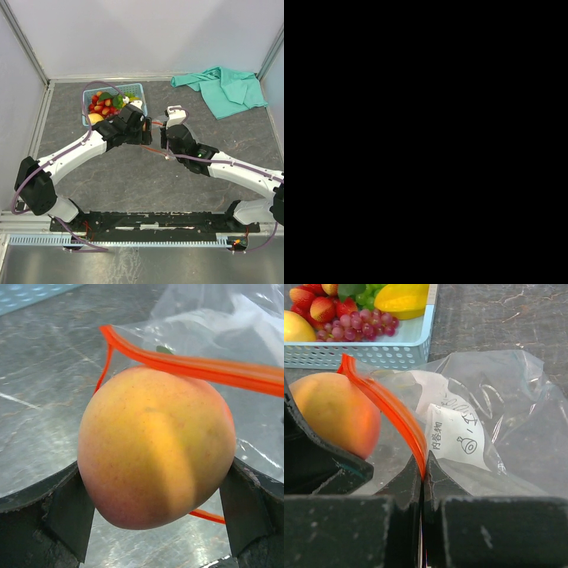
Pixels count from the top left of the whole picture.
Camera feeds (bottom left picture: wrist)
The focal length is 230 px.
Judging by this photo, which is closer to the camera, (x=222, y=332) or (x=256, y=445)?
(x=222, y=332)

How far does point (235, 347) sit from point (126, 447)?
27.1 centimetres

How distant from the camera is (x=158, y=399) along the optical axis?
0.09m

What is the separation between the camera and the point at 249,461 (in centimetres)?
32.7

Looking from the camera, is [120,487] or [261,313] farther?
[261,313]

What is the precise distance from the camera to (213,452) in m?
0.09

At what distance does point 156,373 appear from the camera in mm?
97

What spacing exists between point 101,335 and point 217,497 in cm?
26.7

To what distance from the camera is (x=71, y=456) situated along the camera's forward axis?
0.930 feet

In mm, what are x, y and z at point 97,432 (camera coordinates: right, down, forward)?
(-17, 2, 93)

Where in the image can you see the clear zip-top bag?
(253,337)

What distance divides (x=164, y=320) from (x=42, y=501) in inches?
10.14

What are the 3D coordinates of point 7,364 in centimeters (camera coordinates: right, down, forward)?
(-14.2, -6.5, 25.5)

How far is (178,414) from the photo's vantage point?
88mm

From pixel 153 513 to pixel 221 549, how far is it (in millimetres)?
318

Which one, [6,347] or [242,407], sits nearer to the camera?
[6,347]

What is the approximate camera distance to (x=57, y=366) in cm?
26.3

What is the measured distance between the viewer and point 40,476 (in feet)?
0.92
